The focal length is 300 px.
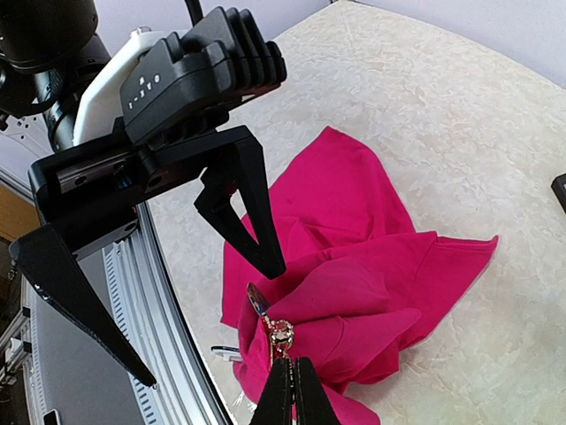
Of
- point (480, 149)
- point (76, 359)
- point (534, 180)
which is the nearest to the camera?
point (534, 180)

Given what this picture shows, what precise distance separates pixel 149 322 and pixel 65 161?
39.6 centimetres

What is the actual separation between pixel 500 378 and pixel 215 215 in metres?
0.32

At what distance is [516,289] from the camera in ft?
0.84

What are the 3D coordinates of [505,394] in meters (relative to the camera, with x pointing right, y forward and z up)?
(0.225, 0.212, -0.185)

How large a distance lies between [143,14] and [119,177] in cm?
64.1

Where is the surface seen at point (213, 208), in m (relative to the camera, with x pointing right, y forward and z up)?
(-0.047, 0.196, 0.003)

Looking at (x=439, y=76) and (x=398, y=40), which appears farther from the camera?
(x=398, y=40)

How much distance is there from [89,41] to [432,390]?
40.4 cm

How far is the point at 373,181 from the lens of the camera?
369 mm

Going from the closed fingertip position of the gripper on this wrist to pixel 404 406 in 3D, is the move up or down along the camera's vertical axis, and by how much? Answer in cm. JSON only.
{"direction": "down", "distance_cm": 14.7}

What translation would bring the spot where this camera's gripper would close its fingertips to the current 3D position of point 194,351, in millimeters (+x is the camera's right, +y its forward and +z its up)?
(-126, 279, -138)

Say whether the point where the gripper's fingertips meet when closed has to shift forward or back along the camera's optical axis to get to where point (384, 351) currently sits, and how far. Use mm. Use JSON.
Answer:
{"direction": "forward", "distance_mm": 165}

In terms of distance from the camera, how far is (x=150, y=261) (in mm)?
485

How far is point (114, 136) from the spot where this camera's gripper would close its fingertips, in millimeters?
127

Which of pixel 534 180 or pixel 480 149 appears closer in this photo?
pixel 534 180

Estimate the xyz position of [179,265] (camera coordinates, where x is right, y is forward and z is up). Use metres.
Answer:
(-0.167, 0.455, -0.083)

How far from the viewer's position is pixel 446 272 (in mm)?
280

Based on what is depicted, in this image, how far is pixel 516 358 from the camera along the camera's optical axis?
224 mm

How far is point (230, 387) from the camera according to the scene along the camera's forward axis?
0.33 metres

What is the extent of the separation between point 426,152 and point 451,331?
0.775ft

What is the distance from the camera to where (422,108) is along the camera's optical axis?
0.41 meters

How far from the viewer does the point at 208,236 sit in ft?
1.51

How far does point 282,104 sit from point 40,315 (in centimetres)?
78.0

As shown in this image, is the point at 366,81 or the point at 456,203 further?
the point at 366,81

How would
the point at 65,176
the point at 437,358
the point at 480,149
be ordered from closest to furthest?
the point at 65,176 → the point at 437,358 → the point at 480,149

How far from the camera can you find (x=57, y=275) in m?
0.09
